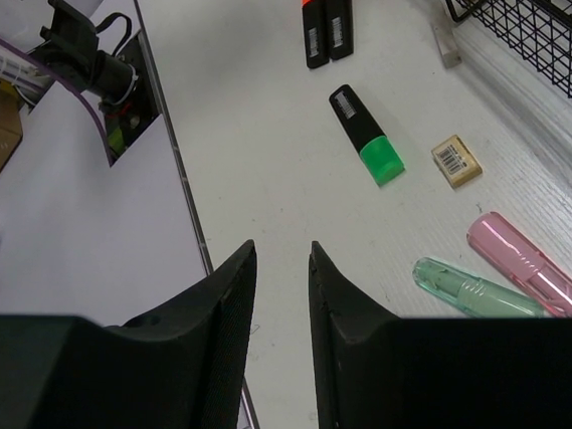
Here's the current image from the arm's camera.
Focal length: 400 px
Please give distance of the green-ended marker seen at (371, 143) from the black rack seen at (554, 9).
Around 164 mm, point to point.

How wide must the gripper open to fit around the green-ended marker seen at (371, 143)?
Just about 26 mm.

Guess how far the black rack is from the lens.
174 mm or so.

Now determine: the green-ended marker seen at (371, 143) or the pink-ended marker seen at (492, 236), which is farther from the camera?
It would be the green-ended marker.

